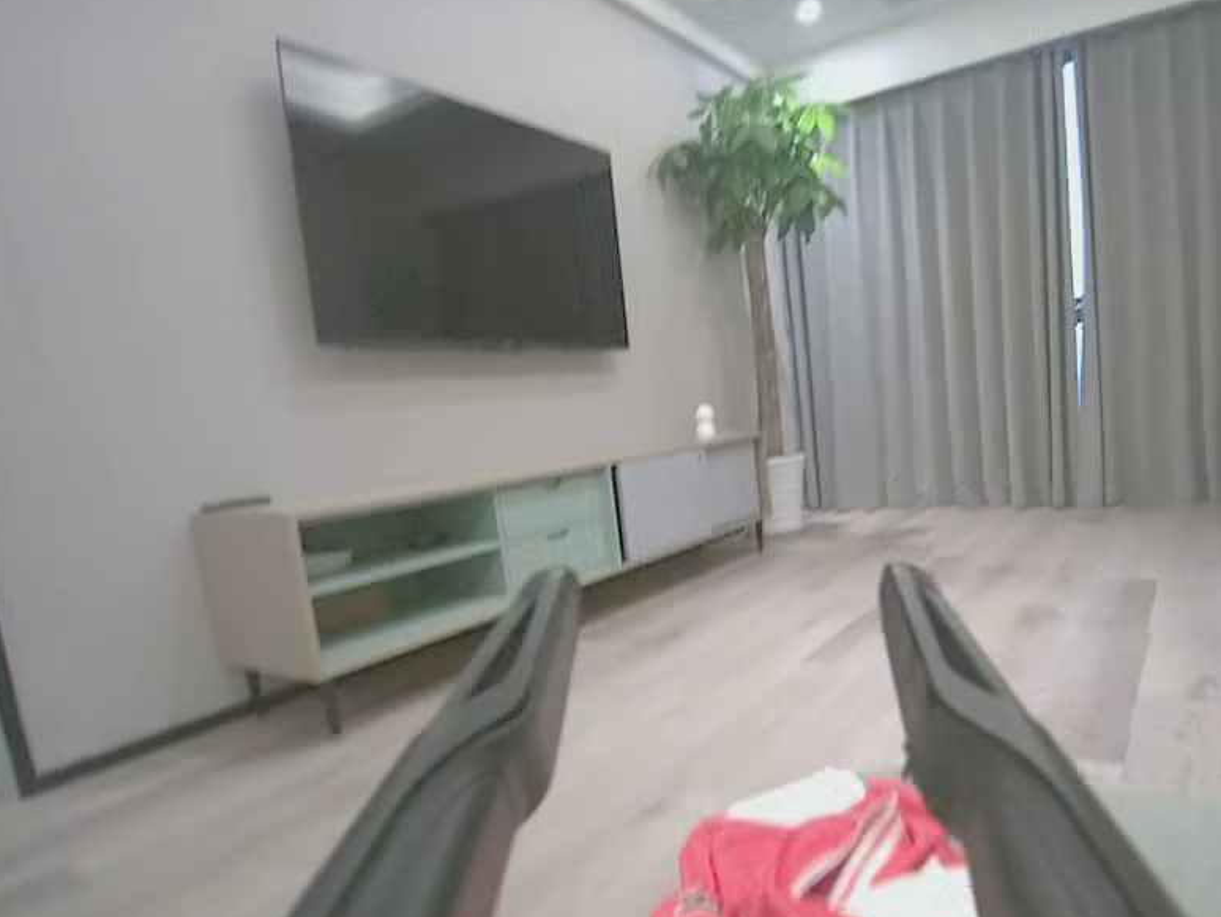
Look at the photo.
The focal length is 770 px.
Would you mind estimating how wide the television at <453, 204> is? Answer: Just about 0.71 m.
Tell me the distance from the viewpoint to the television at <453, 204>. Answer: Maybe 2.21 m.
